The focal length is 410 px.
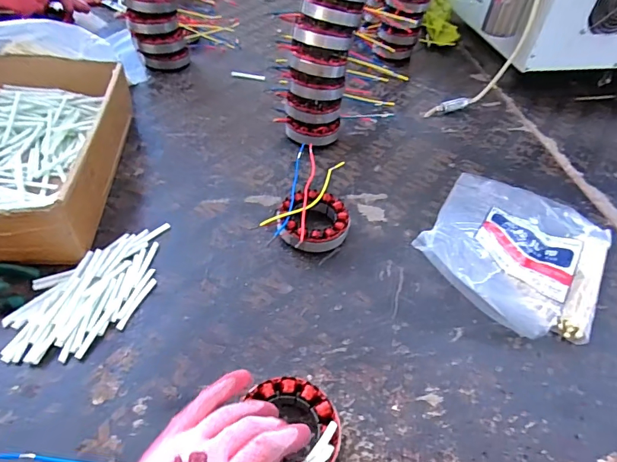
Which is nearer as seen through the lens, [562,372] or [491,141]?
[562,372]

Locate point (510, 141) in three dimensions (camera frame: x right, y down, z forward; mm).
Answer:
(339, -151, 690)

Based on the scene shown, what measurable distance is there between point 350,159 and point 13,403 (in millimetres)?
495

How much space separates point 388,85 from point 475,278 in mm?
492

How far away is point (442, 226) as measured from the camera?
1.548 feet

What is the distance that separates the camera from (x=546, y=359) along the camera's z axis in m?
0.424

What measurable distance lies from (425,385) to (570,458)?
13.1cm

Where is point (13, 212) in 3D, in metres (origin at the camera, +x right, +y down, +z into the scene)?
(-0.268, -0.016, 0.373)

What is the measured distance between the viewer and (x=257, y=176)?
0.585 metres

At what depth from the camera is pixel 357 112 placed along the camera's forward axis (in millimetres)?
722

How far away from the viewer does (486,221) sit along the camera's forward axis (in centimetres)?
50.3

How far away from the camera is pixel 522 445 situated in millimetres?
360

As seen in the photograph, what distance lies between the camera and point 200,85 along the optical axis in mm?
739

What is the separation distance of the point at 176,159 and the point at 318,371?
370 mm

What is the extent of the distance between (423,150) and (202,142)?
13.82 inches

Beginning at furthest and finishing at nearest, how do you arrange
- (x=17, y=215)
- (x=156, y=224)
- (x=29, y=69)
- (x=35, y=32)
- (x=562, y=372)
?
(x=29, y=69)
(x=35, y=32)
(x=156, y=224)
(x=562, y=372)
(x=17, y=215)

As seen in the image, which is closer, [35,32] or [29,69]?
[35,32]

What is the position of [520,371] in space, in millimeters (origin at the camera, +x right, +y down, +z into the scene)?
(213, 141, 413)

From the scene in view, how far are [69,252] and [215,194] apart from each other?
0.187 metres

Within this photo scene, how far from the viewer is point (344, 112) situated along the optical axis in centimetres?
72.0

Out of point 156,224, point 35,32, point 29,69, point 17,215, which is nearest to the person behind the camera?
point 17,215

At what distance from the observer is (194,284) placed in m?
0.449
